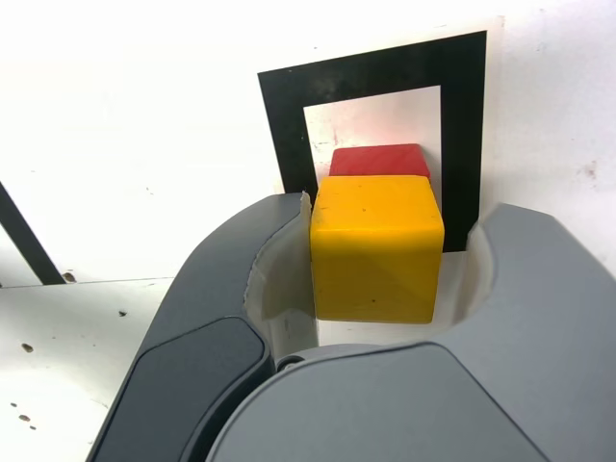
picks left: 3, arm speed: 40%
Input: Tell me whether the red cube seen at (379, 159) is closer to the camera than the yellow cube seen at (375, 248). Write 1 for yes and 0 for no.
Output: 0
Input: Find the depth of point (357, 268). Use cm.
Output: It's 12.3cm away.
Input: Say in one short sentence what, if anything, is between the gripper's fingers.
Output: A yellow cube is between the gripper's fingers.
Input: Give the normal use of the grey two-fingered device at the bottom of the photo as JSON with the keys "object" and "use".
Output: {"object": "gripper", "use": "grasping and holding objects"}
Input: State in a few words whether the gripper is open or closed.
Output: Open, fingers apart
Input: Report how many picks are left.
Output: 3 picks
